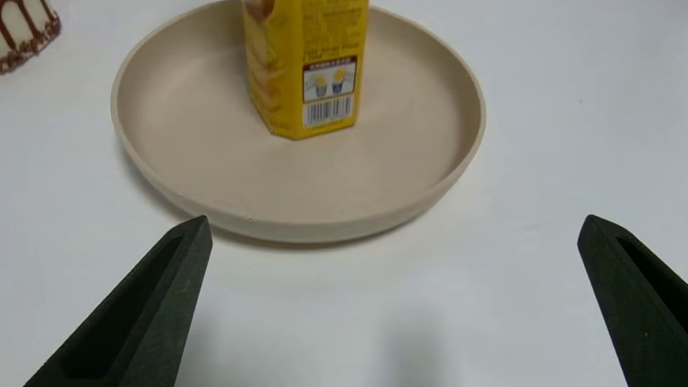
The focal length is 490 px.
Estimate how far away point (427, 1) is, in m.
0.444
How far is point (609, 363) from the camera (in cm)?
23.8
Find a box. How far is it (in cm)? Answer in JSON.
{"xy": [305, 13], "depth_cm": 23.7}
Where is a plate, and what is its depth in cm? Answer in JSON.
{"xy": [328, 187], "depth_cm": 28.3}
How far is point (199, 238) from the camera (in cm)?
11.9
